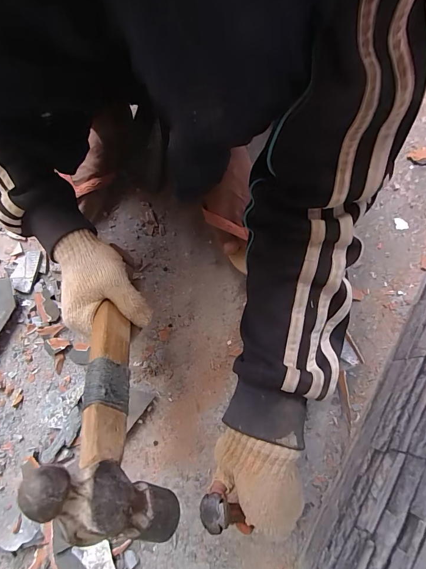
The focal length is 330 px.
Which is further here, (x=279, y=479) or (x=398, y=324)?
(x=398, y=324)

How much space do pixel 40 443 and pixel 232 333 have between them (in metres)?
0.302

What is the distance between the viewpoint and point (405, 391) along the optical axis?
0.367 metres

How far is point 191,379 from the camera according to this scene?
0.443 m

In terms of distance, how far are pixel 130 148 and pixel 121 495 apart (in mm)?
455

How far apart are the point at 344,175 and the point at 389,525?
284mm

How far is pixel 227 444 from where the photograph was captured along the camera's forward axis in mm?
288

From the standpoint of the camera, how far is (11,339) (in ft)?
1.465

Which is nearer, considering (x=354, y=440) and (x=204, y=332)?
(x=354, y=440)

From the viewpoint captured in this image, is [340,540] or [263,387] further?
[340,540]

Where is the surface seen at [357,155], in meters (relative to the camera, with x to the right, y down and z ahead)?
(0.097, -0.087, 0.246)

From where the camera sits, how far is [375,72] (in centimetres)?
19.5

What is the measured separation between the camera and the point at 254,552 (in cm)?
37.6

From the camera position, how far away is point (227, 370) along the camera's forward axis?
44.9 cm

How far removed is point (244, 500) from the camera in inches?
10.56

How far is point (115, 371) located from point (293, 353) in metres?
0.149

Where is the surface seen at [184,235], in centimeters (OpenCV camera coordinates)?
(-4.8, -7.4, 51.4)

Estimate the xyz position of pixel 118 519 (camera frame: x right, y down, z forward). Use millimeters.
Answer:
(-55, 136, 174)

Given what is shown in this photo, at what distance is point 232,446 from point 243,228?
0.949 ft

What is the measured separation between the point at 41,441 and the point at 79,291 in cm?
25.2

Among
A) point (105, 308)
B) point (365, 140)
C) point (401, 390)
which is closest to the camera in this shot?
point (365, 140)

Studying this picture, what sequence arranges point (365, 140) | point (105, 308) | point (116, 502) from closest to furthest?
point (116, 502)
point (365, 140)
point (105, 308)

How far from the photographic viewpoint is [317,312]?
287 mm
